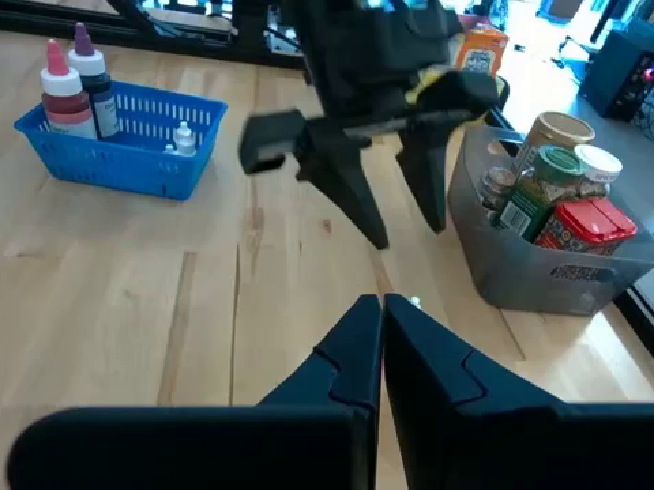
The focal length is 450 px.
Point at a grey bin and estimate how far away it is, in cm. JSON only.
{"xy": [511, 266], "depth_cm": 36.3}
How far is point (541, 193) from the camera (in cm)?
39.2
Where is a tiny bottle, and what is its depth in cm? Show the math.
Position in the image: (64, 97)
Opposite edges: (43, 96), (80, 87)
Size in pixels = √((80 - 43)² + (96 - 87)²) = 38 px
Physical size ≈ 2.9 cm
Distance = focal length × physical size / size in pixels = 450 × 2.9 / 38 = 34.3 cm
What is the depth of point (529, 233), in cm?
40.9
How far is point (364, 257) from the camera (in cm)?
41.1
